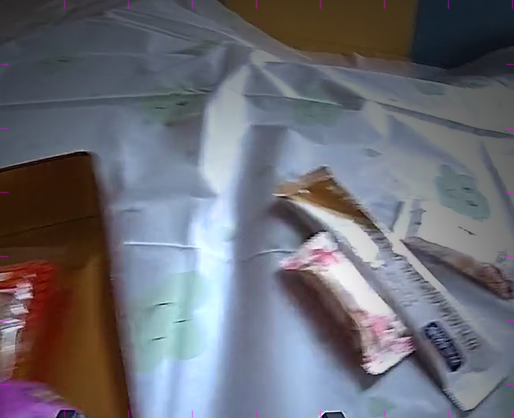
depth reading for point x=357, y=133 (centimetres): 36.9
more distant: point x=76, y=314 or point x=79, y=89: point x=79, y=89
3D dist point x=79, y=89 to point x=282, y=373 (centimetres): 31.9
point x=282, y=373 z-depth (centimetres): 22.4
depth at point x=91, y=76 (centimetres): 43.1
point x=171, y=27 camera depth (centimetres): 52.1
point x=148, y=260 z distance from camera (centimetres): 26.9
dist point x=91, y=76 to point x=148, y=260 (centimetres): 24.5
